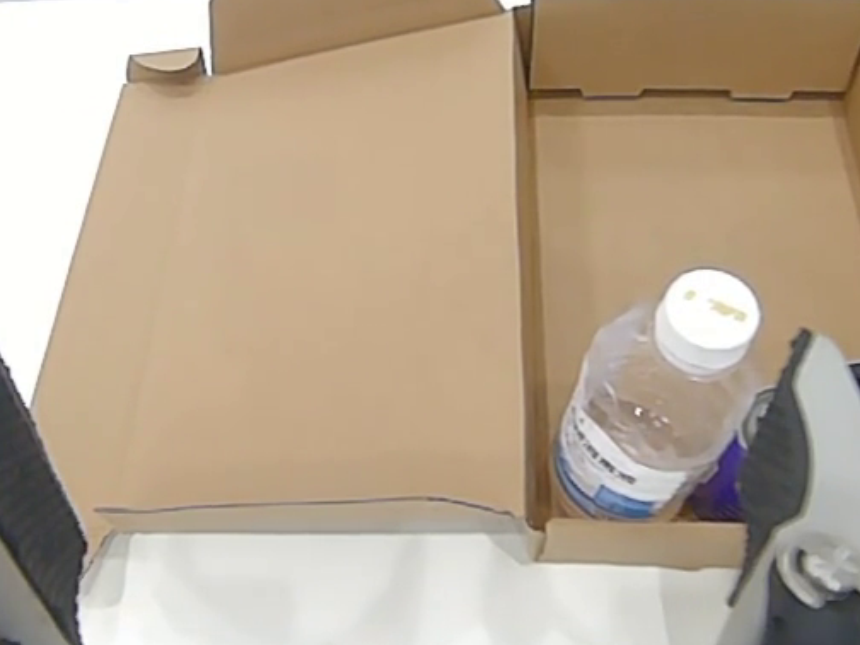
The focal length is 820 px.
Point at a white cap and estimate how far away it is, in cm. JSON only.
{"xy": [710, 316], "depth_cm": 26.1}
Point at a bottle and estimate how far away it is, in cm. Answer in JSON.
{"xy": [664, 384], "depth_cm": 28.5}
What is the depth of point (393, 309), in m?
0.417
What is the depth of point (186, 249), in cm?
48.1
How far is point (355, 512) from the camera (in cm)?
36.0
